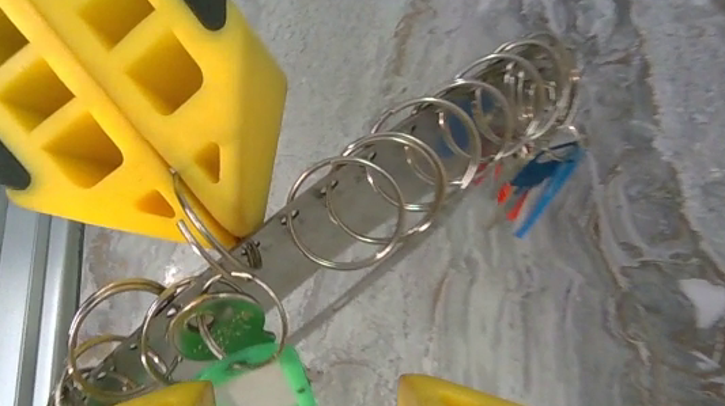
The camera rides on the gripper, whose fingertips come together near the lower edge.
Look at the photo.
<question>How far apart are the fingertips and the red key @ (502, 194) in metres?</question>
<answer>0.196 m</answer>
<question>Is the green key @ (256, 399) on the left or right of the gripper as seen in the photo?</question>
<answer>left</answer>
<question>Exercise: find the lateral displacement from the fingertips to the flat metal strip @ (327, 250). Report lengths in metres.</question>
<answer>right by 0.004 m</answer>
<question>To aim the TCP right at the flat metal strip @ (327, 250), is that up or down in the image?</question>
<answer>up</answer>
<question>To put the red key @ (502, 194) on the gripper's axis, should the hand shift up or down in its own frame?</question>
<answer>down</answer>
